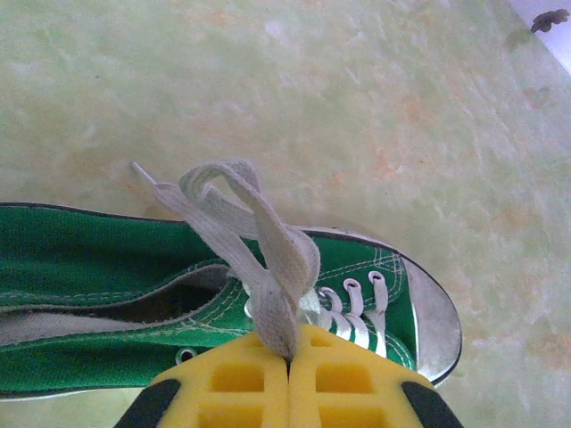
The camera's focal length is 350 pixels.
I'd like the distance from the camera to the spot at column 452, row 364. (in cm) It's roughly 20.0 cm from the lens.
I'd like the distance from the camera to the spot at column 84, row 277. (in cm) It's roughly 12.0 cm from the lens.
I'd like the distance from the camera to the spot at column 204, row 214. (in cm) It's roughly 11.4 cm from the lens.
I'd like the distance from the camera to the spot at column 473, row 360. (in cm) It's roughly 26.8 cm from the lens.
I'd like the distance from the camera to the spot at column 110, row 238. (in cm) It's roughly 12.7 cm from the lens.
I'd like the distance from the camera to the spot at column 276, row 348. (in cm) It's roughly 7.5 cm from the lens.
